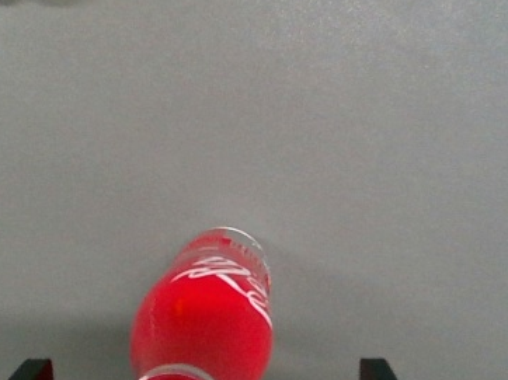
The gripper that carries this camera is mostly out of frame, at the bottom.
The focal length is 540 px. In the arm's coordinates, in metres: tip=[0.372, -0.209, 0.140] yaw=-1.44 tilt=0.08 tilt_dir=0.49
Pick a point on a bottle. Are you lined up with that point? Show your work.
Bottle: pixel (195, 342)
Spot straight below the gripper: (199, 371)
Gap right in the picture ~ -0.001 m
Gap up in the picture ~ 0.008 m
Picture right, in the arm's axes = (cos(yaw), sin(yaw)) = (cos(-1.44), sin(-1.44)) = (0.130, -0.991)
Picture up, in the arm's axes = (-sin(yaw), cos(yaw)) = (0.991, 0.130)
Move = gap right * picture right + gap up * picture up = -0.001 * (0.130, -0.991) + 0.008 * (0.991, 0.130) = (0.008, 0.002) m
Target = tip + move = (0.372, -0.209) + (0.008, 0.002) = (0.380, -0.207) m
Length of the move = sqrt(0.008**2 + 0.002**2) = 0.008 m
Lined up (within 0.02 m)? 0.008 < 0.02, so yes
